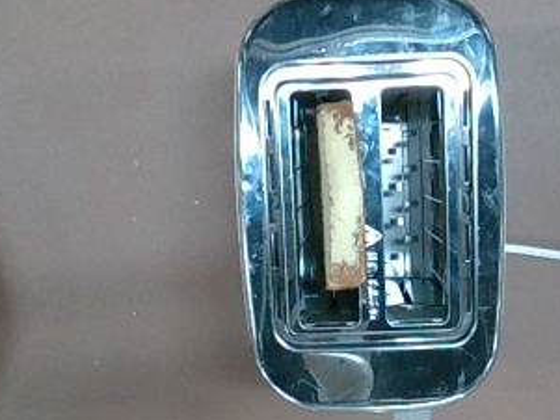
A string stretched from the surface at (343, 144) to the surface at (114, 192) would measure 27.1 cm.
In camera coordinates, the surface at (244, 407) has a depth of 62.2 cm.
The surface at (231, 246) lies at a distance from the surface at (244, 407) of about 14.3 cm.
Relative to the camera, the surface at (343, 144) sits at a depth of 41.4 cm.
